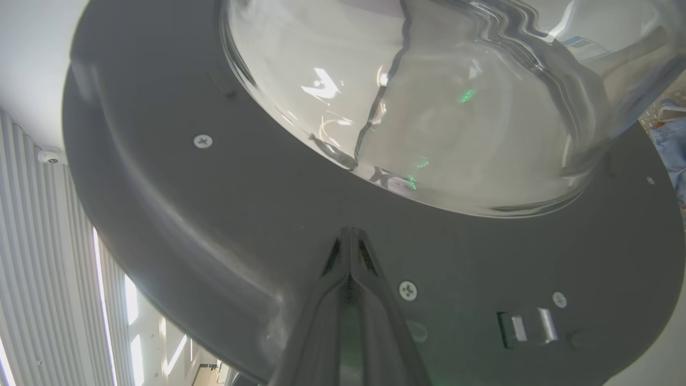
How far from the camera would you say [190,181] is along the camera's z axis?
0.10 metres

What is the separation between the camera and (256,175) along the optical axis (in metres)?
0.11

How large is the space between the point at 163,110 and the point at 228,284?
0.255 feet

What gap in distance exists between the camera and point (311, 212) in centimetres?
10.7

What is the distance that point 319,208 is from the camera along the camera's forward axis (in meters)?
0.11

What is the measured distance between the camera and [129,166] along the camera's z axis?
97 millimetres

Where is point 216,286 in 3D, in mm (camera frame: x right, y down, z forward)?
(-45, 34, 94)

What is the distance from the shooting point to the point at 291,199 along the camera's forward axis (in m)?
0.11

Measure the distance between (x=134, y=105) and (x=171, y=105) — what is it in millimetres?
16

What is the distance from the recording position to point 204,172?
104 millimetres

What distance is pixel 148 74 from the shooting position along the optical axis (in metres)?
0.11

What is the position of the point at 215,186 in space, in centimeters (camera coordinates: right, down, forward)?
(-5.0, -0.2, 10.4)

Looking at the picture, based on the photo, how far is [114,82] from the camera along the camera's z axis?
11.1 cm

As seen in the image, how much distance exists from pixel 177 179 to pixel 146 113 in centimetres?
3.5

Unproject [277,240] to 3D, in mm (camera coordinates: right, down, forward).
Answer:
(-24, 18, 101)
